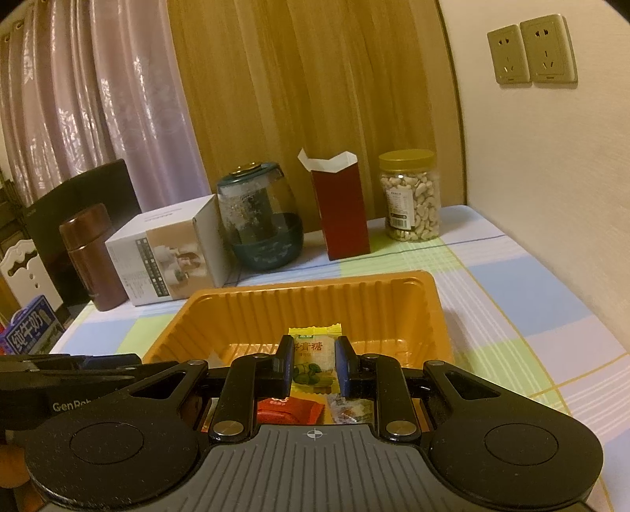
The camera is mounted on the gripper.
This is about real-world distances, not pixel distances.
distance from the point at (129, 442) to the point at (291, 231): 43.9 cm
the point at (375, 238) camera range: 50.7 cm
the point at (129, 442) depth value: 4.5 cm
